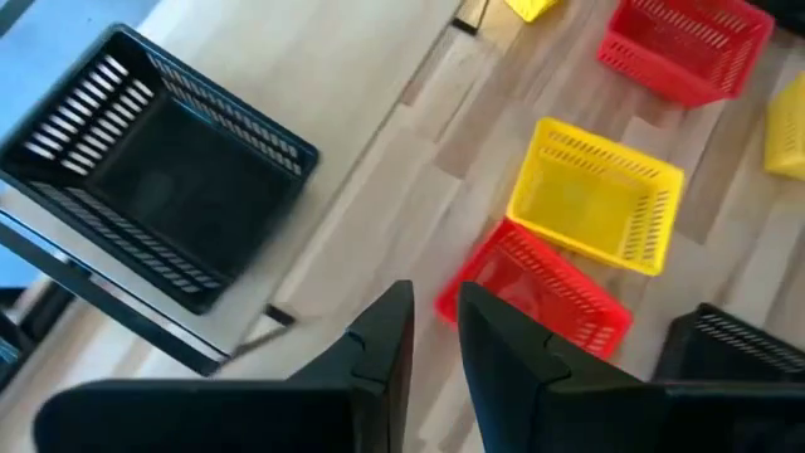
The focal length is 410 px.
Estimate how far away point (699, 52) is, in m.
0.49
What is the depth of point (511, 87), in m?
0.47
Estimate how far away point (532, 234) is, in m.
0.38
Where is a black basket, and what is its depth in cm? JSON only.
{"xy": [144, 155], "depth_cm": 28.6}
